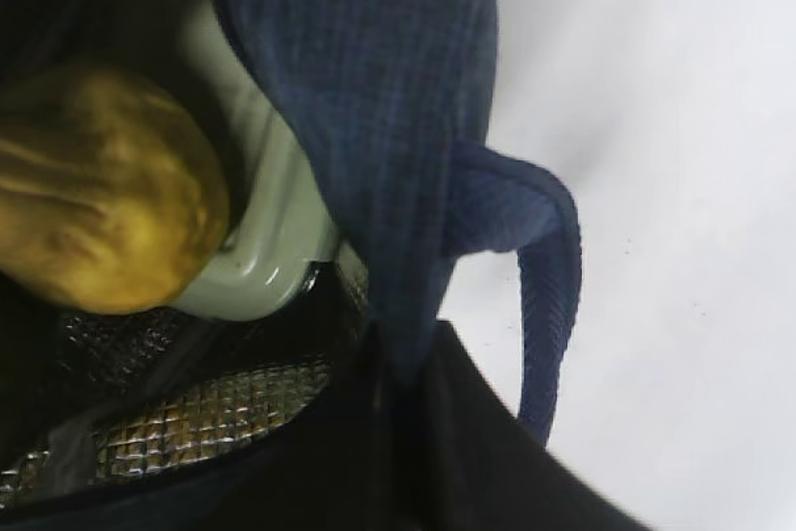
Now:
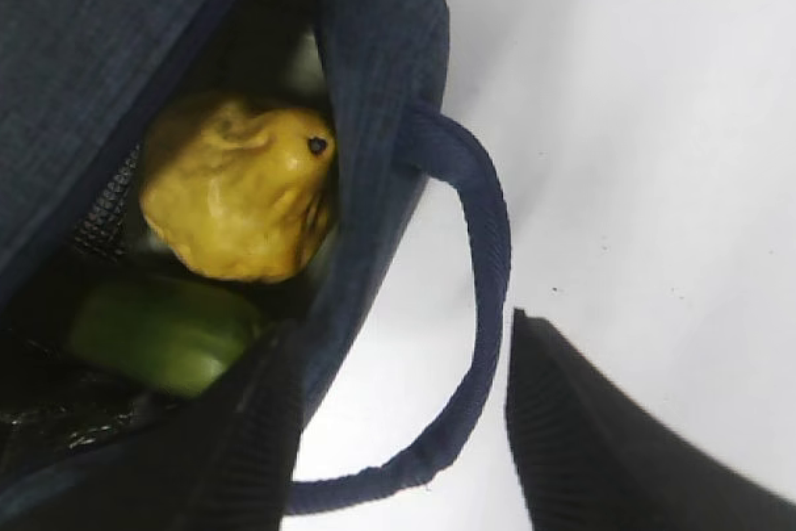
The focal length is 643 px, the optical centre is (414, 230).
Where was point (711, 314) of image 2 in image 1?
[731, 337]
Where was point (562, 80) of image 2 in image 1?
[599, 58]
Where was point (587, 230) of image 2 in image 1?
[607, 234]
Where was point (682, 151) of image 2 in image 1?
[723, 153]
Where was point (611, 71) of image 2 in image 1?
[656, 52]
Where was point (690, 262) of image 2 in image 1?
[716, 278]
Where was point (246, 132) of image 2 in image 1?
moved
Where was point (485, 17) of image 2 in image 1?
out of view
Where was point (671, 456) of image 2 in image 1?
on the gripper
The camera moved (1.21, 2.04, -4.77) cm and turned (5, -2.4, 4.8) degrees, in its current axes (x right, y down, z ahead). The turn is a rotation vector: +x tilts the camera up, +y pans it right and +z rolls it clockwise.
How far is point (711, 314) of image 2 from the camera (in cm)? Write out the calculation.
In image 1: (731, 337)
Lens distortion: small
Corrected for the turn = (731, 337) rotated by (-5, 2.4, -4.8) degrees = (782, 369)
Parallax in x = 782 − 711 = 71 px
Pixels from centre = 782 − 414 = 368 px
Depth = (focal length × move right − pixels from centre × move ahead) / parallax = (643 × 1.21 − 368 × (-4.77)) / 71 = (778.03 − (-1755.36)) / 71 = 2533.39 / 71 = 35.7 cm
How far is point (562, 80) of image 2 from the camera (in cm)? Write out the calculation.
In image 1: (599, 58)
Lens distortion: small
Corrected for the turn = (599, 58) rotated by (-5, 2.4, -4.8) degrees = (612, 99)
Parallax in x = 612 − 562 = 50 px
Pixels from centre = 612 − 414 = 198 px
Depth = (focal length × move right − pixels from centre × move ahead) / parallax = (643 × 1.21 − 198 × (-4.77)) / 50 = (778.03 − (-944.46)) / 50 = 1722.49 / 50 = 34.4 cm
